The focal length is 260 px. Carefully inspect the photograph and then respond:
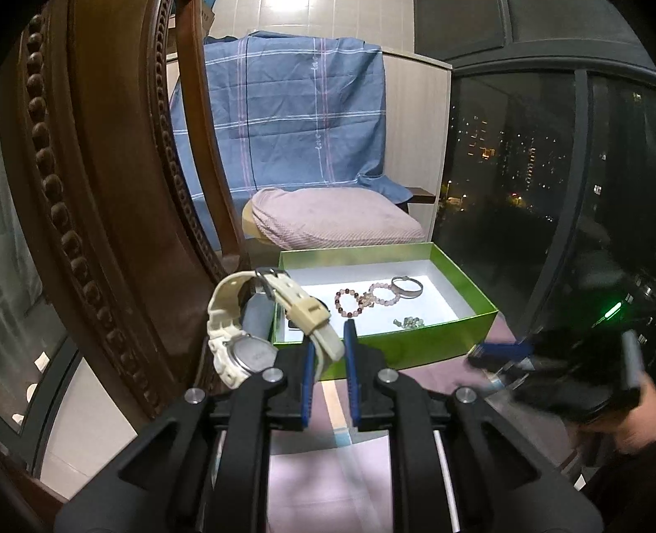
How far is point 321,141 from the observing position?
3.311ft

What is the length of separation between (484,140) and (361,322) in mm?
1074

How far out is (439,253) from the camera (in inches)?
16.47

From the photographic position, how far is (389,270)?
460 mm

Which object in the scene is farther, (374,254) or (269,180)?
(269,180)

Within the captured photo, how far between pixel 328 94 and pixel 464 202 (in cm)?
83.3

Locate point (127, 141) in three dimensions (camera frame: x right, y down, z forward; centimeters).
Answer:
(-14.1, -8.7, 12.1)

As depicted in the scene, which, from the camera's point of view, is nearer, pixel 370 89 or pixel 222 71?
pixel 222 71

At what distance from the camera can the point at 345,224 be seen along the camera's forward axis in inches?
20.01

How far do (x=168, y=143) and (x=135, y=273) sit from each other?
4.95 inches

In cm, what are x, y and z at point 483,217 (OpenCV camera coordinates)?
(72.4, -22.2, 101.6)

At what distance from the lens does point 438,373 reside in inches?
11.21

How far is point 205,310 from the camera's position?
0.223 metres

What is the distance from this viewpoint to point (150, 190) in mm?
155

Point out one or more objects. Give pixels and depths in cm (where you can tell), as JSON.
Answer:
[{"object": "watch", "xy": [253, 352]}, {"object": "box", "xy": [411, 347], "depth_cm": 27.3}]

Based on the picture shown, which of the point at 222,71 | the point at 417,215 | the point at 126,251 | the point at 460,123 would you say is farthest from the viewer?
the point at 417,215

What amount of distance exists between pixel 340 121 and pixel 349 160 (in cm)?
18.2

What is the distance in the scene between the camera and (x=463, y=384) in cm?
26.5
